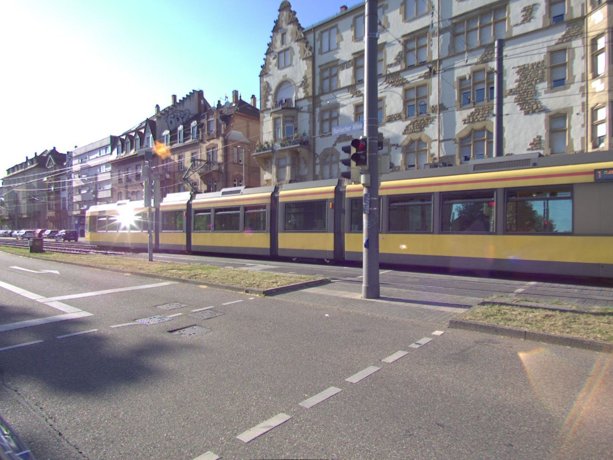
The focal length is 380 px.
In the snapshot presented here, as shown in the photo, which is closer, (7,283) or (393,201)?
(7,283)

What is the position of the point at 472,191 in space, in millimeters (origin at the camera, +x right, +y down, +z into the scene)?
(4827, -1087, 11278)

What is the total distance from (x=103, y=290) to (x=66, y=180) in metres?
72.1

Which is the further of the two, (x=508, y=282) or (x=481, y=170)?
(x=481, y=170)

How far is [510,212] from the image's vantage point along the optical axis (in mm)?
10699

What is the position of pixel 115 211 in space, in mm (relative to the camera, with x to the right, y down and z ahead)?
(-13374, -1238, 26420)

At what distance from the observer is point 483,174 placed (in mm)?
11096

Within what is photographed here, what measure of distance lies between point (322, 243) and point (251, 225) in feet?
13.8

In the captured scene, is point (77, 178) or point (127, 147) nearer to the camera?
point (127, 147)

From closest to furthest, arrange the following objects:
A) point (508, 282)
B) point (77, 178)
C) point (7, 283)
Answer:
point (508, 282) → point (7, 283) → point (77, 178)

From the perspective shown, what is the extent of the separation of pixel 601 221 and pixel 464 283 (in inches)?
135

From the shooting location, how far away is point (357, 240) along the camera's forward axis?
13804 mm

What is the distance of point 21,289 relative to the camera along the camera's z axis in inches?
381

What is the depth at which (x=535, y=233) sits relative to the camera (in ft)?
33.6

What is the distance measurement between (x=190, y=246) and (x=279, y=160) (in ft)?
53.3

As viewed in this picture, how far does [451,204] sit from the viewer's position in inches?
459

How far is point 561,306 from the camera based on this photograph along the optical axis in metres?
6.41

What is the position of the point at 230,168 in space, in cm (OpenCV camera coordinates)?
(-831, -655, 4171)

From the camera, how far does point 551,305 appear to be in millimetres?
6535

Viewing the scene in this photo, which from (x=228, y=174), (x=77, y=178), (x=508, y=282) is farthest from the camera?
(x=77, y=178)

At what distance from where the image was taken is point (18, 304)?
7.65 m

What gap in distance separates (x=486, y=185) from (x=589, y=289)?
3564 mm

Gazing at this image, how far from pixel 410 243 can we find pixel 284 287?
537cm
